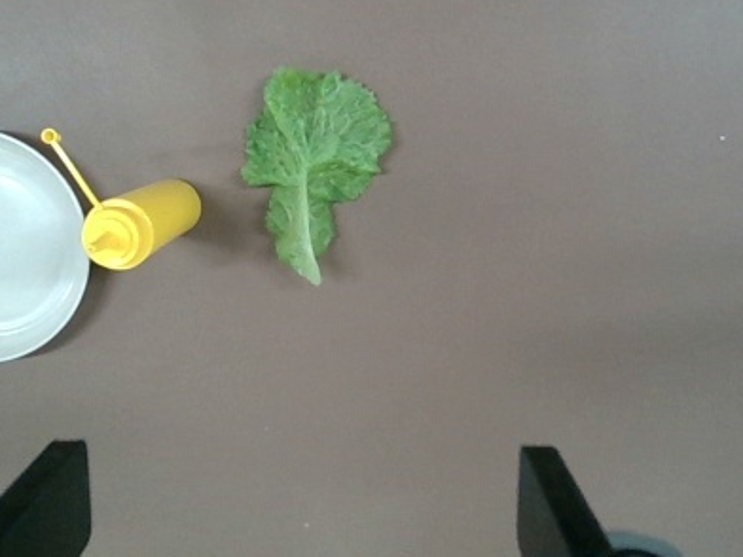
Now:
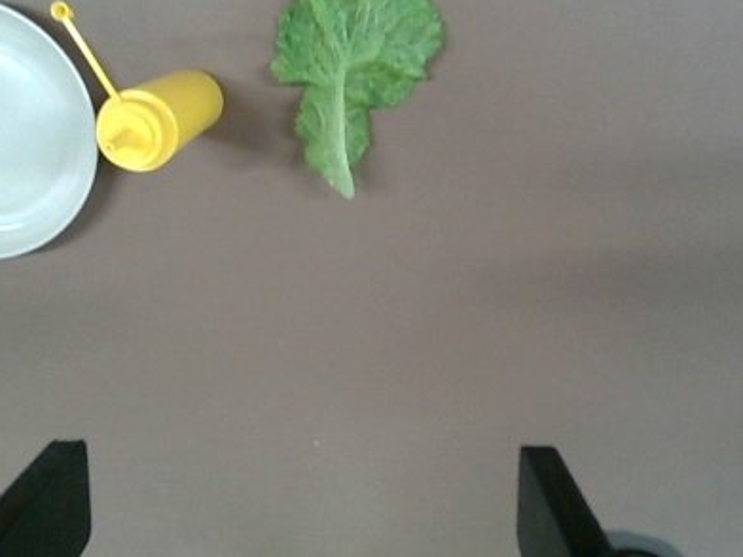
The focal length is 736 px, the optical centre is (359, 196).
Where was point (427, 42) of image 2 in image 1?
[378, 141]
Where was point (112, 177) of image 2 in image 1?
[104, 279]
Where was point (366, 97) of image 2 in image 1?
[328, 193]
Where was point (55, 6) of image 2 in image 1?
[45, 132]
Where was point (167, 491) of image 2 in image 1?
out of view
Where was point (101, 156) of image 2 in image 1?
[90, 260]
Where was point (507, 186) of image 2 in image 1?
[463, 265]
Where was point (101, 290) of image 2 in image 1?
[97, 387]
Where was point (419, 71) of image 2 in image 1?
[373, 166]
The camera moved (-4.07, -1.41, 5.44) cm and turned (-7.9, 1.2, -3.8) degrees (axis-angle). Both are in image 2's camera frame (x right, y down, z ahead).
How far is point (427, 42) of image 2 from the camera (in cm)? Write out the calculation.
In image 1: (378, 141)
Lens distortion: small
With the camera's turn undone = (378, 141) rotated by (7.9, -1.2, 3.8) degrees = (370, 38)
Disparity in x = 370 - 427 = -57 px
Pixels from centre = 370 - 359 = 11 px
Depth = (focal length · move right - pixels from centre · move ahead) / disparity = (736 · (-4.07) - 11 · 5.44) / (-57) = (-2995.52 - 59.84) / (-57) = -3055.36 / (-57) = 53.6 cm
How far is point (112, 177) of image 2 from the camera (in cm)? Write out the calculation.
In image 1: (104, 279)
Lens distortion: small
With the camera's turn undone = (104, 279) rotated by (7.9, -1.2, 3.8) degrees = (86, 160)
Disparity in x = 86 - 112 = -26 px
Pixels from centre = 86 - 359 = -273 px
Depth = (focal length · move right - pixels from centre · move ahead) / disparity = (736 · (-4.07) - (-273) · 5.44) / (-26) = (-2995.52 - (-1485.12)) / (-26) = -1510.4 / (-26) = 58.1 cm
